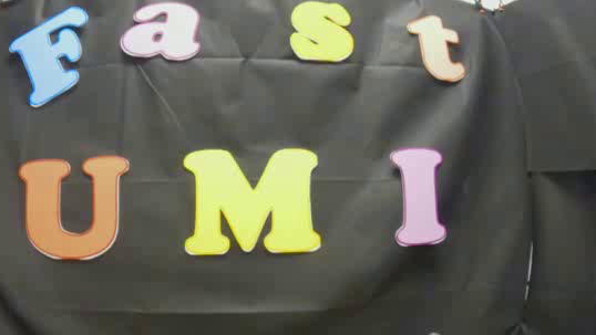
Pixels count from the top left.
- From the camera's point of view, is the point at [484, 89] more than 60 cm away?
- Yes
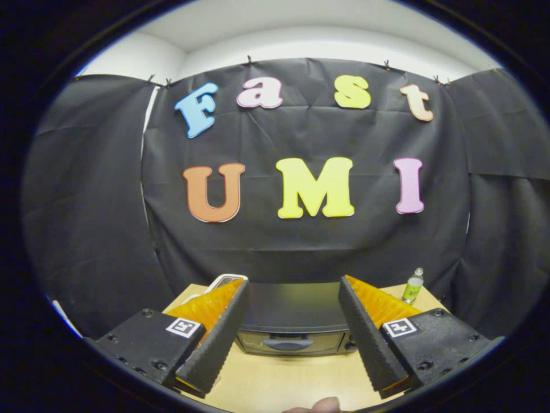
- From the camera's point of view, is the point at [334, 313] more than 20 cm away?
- Yes
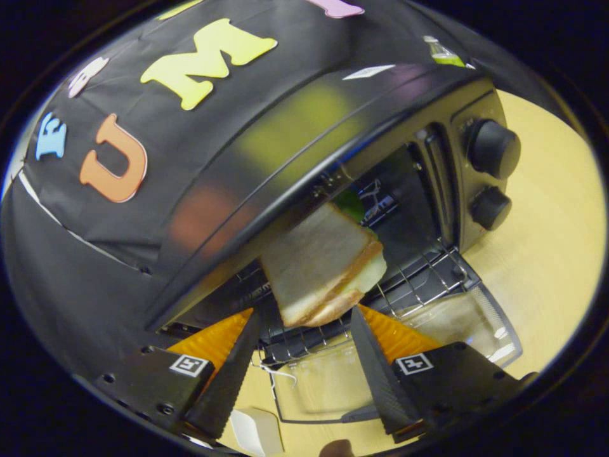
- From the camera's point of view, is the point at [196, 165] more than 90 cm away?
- No
